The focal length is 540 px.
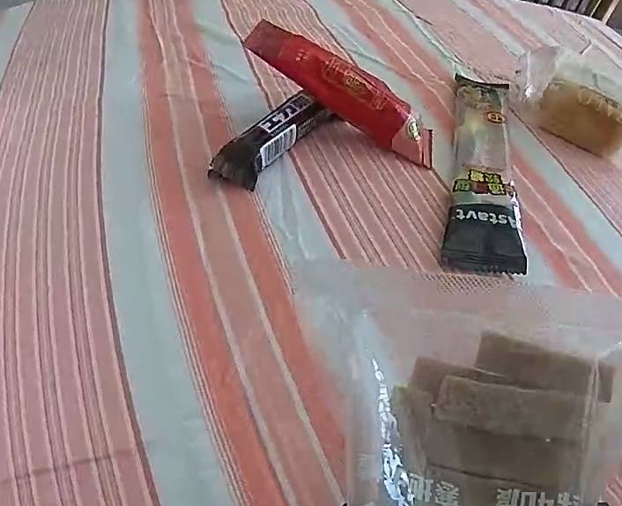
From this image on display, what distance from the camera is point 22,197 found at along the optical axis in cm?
26.0

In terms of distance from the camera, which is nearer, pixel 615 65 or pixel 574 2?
pixel 615 65

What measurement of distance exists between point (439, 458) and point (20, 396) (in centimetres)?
16.5

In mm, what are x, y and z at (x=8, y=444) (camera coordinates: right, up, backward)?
(-117, -60, -171)

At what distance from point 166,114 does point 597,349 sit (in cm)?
28.8

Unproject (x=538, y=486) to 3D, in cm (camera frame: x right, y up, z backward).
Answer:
(4.3, -4.4, -9.0)

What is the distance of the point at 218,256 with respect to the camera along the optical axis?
24.4 centimetres

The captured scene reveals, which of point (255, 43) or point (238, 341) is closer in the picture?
point (238, 341)

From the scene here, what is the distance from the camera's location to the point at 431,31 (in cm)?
48.6

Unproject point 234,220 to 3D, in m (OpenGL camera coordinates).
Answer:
(-0.037, 0.016, -0.261)

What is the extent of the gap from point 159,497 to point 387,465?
0.10 m

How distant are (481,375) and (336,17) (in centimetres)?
44.1

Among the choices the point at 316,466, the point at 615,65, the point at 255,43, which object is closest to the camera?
the point at 316,466

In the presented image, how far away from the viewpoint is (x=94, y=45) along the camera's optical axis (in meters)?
0.38

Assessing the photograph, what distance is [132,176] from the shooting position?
0.28m

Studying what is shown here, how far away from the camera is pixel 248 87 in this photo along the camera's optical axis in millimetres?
353

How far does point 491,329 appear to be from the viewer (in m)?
0.11

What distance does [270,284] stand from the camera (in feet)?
0.77

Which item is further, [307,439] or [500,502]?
[307,439]

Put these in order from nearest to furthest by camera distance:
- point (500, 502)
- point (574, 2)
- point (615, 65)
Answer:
point (500, 502)
point (615, 65)
point (574, 2)

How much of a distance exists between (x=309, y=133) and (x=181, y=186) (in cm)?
8.8

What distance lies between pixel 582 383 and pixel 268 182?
0.697 feet

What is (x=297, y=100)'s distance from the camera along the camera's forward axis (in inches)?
12.39
